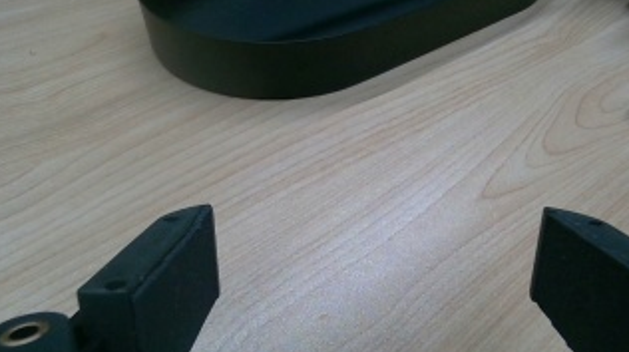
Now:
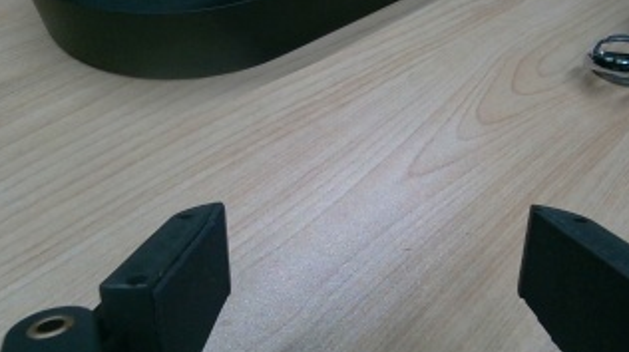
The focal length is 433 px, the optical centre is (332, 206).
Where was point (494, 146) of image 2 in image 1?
[561, 175]
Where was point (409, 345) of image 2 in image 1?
[488, 348]
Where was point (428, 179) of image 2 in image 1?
[500, 202]
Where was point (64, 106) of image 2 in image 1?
[172, 119]
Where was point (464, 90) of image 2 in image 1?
[531, 122]
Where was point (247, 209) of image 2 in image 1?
[337, 220]
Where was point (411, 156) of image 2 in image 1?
[483, 180]
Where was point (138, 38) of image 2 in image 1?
[241, 63]
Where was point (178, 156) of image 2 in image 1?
[273, 168]
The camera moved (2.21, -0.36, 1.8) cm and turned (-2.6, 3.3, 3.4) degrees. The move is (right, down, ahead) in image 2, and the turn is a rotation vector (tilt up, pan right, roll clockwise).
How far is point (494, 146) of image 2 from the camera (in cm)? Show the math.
Match in image 1: (561, 175)
Lens distortion: small
Corrected for the turn = (561, 175) rotated by (2.6, -3.3, -3.4) degrees = (528, 144)
Disparity in x = 528 − 494 = 34 px
Pixels from centre = 528 − 332 = 196 px
Depth = (focal length × move right − pixels from centre × move ahead) ÷ disparity = (433 × 2.21 − 196 × 1.8) ÷ 34 = (956.93 − 352.8) ÷ 34 = 604.13 ÷ 34 = 17.8 cm
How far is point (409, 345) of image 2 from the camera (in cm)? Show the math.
Match in image 1: (488, 348)
Lens distortion: small
Corrected for the turn = (488, 348) rotated by (2.6, -3.3, -3.4) degrees = (466, 316)
Disparity in x = 466 − 409 = 57 px
Pixels from centre = 466 − 332 = 134 px
Depth = (focal length × move right − pixels from centre × move ahead) ÷ disparity = (433 × 2.21 − 134 × 1.8) ÷ 57 = (956.93 − 241.2) ÷ 57 = 715.73 ÷ 57 = 12.6 cm
